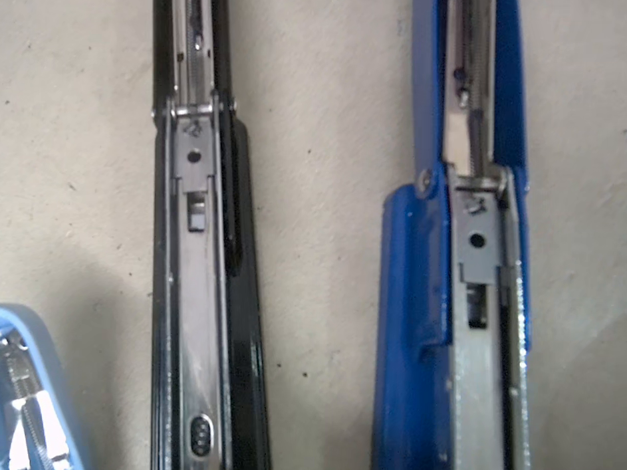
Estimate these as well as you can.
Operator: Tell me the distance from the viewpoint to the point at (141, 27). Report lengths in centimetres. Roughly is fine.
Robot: I'd estimate 17 centimetres.
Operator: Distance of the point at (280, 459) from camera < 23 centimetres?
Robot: yep
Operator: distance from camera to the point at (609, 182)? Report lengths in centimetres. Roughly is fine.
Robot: The point at (609, 182) sits about 17 centimetres away.
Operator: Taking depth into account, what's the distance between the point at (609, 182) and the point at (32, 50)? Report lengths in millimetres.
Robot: It comes to 203 millimetres.
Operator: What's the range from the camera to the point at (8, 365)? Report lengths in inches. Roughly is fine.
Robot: It's about 4 inches away.
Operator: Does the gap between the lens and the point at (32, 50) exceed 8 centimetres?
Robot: yep
